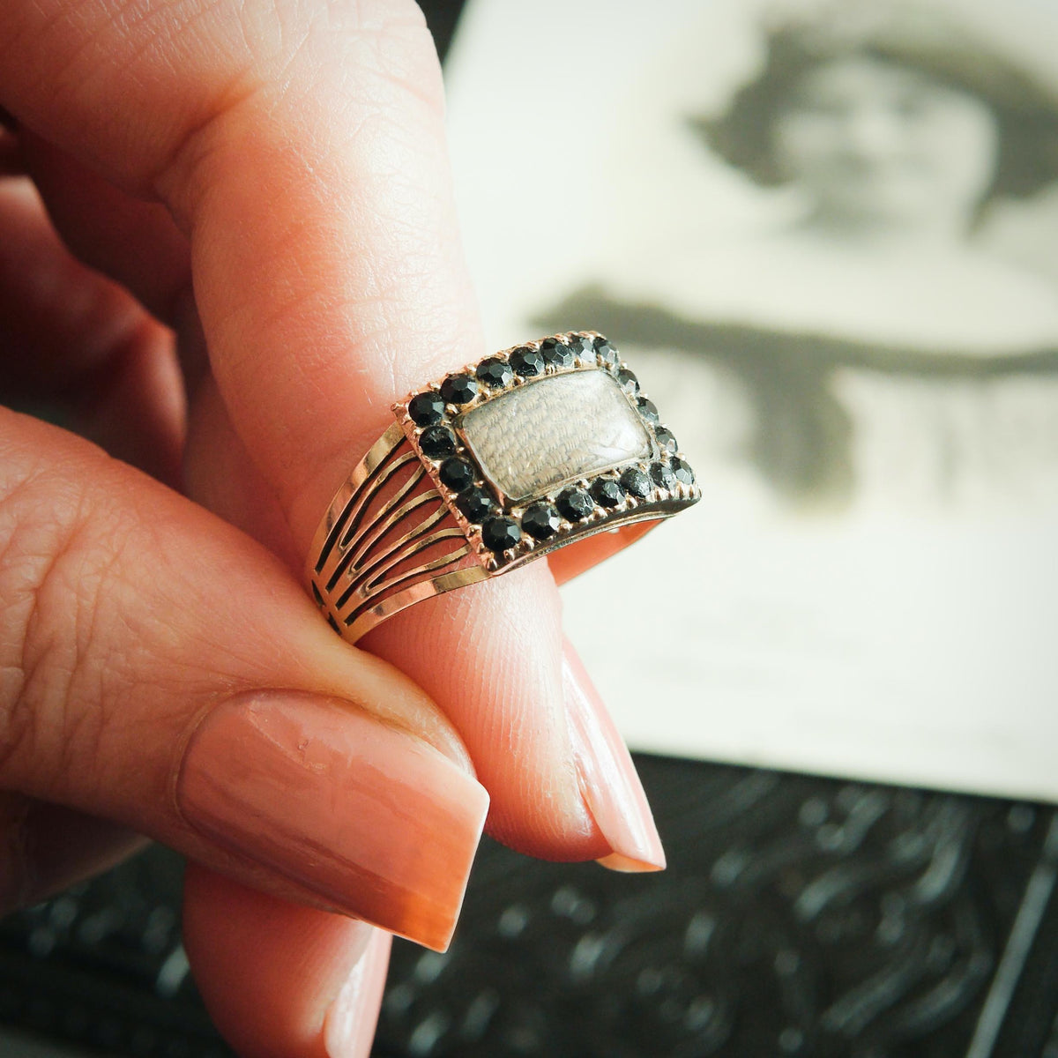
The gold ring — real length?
1.9 cm

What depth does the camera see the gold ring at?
7.2 cm

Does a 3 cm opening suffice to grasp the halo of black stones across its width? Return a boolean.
true

